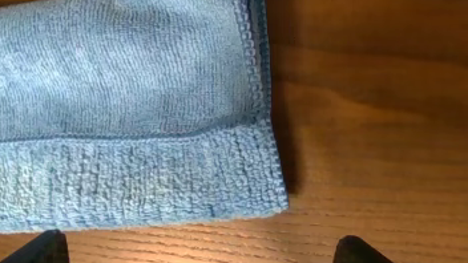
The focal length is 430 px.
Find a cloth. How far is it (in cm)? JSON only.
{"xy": [63, 112], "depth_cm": 18.9}
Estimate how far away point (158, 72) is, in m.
0.171
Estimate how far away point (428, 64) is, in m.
0.160
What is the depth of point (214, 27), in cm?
16.0
